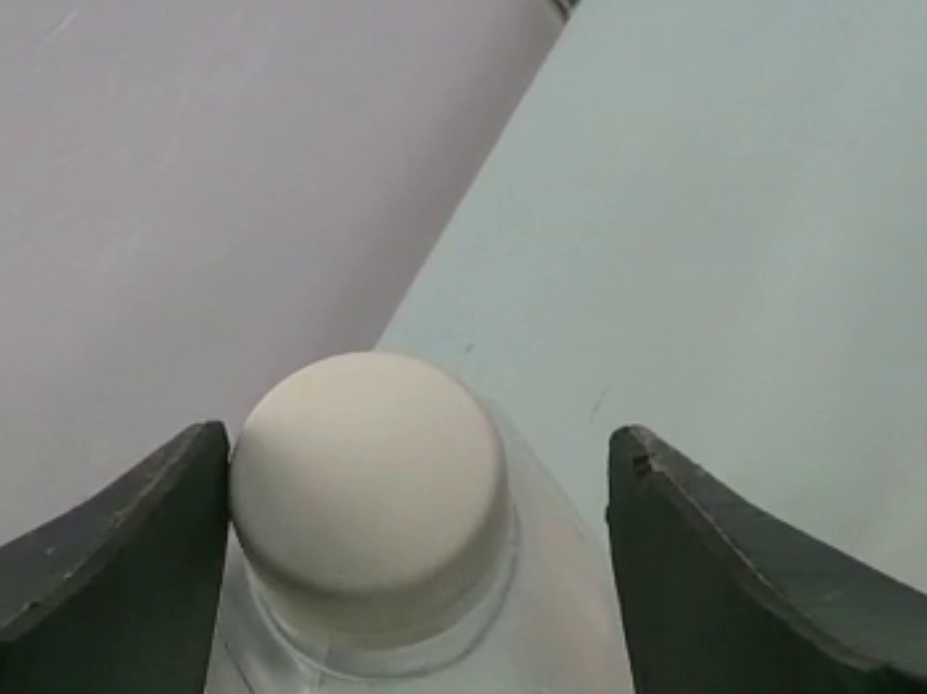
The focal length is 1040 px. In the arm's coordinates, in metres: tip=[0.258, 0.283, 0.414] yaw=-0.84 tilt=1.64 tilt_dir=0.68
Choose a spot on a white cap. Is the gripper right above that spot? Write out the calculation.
White cap: at (369, 464)
Where the gripper would land: (429, 459)
Offset right in the picture ≈ -0.007 m
Offset up in the picture ≈ 0.000 m
Picture right, in the arm's axes = (cos(yaw), sin(yaw)) = (cos(-0.84), sin(-0.84)) = (0.667, -0.745)
Picture up, in the arm's axes = (-sin(yaw), cos(yaw)) = (0.745, 0.667)
Move = offset right × picture right + offset up × picture up = -0.007 × (0.667, -0.745) + 0.000 × (0.745, 0.667) = (-0.005, 0.005) m
Target = tip + move = (0.258, 0.283) + (-0.005, 0.005) = (0.253, 0.288) m
Length of the move = √((-0.005)² + 0.005²) = 0.007 m
Lined up (within 0.02 m)? 0.007 < 0.02, so yes
